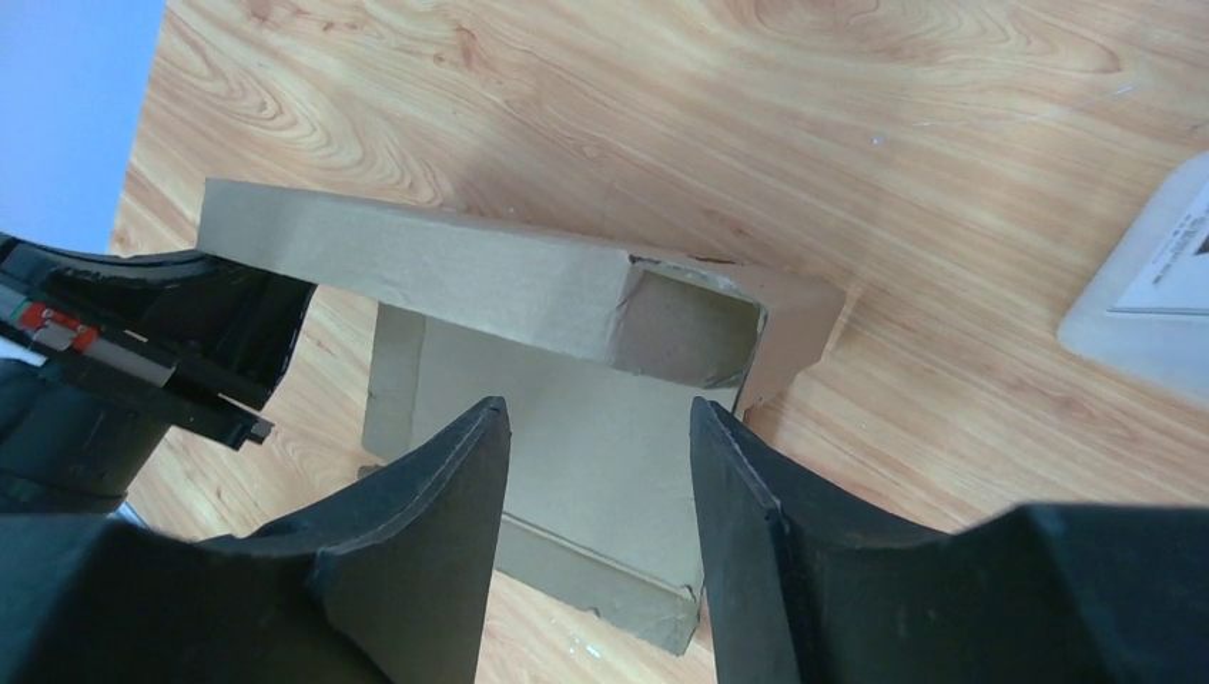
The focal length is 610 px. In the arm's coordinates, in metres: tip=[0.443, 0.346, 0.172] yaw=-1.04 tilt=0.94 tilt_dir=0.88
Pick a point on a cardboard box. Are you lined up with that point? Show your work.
Cardboard box: at (598, 328)
Going straight down, the gripper lands at: (729, 370)
Gap right in the picture ≈ 0.001 m
Gap up in the picture ≈ 0.020 m
Picture right, in the arm's axes = (cos(yaw), sin(yaw)) = (cos(-1.04), sin(-1.04)) = (0.506, -0.862)
Picture up, in the arm's axes = (-sin(yaw), cos(yaw)) = (0.862, 0.506)
Move = gap right × picture right + gap up × picture up = 0.001 × (0.506, -0.862) + 0.020 × (0.862, 0.506) = (0.018, 0.009) m
New position = tip + move = (0.443, 0.346) + (0.018, 0.009) = (0.461, 0.355) m
Length of the move = √(0.018² + 0.009²) = 0.02012 m
Lined up (within 0.02 m)? 0.02012 ≥ 0.02, so no
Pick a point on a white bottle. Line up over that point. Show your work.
White bottle: at (1135, 327)
Going straight down, the gripper lands at: (729, 370)
Gap right in the picture ≈ 0.127 m
Gap up in the picture ≈ 0.018 m
Picture right, in the arm's axes = (cos(yaw), sin(yaw)) = (cos(-1.04), sin(-1.04)) = (0.506, -0.862)
Picture up, in the arm's axes = (-sin(yaw), cos(yaw)) = (0.862, 0.506)
Move = gap right × picture right + gap up × picture up = 0.127 × (0.506, -0.862) + 0.018 × (0.862, 0.506) = (0.080, -0.100) m
New position = tip + move = (0.443, 0.346) + (0.080, -0.100) = (0.523, 0.246) m
Length of the move = √(0.080² + (-0.100)²) = 0.128 m
Lined up to begin with (within 0.02 m)? 0.128 ≥ 0.02, so no
